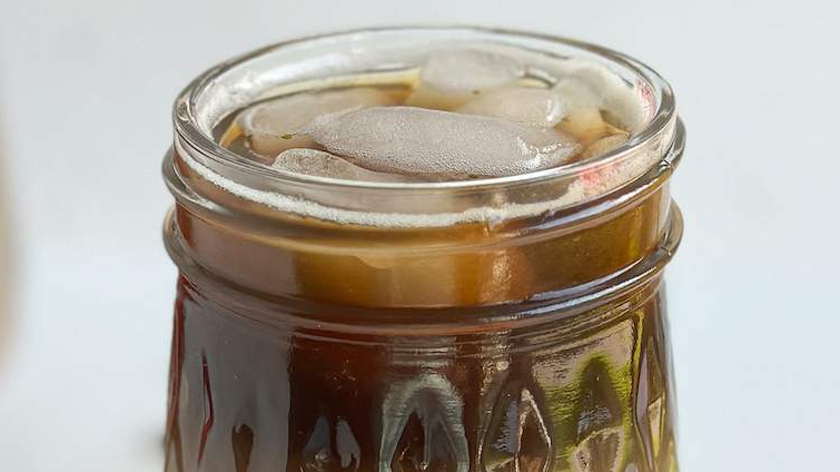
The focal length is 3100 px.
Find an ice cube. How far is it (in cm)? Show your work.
Location: (437, 145)
Edge pixels: (309, 134), (576, 151)
Span in the image = √((576 − 309)² + (151 − 134)²) = 268 px
Real span ≈ 3.4 cm
Depth = focal length × real span ÷ span in the image = 3100 × 3.4 ÷ 268 = 39.3 cm
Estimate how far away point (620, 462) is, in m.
0.410
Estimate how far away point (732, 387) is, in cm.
71.1
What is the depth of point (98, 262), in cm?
83.4
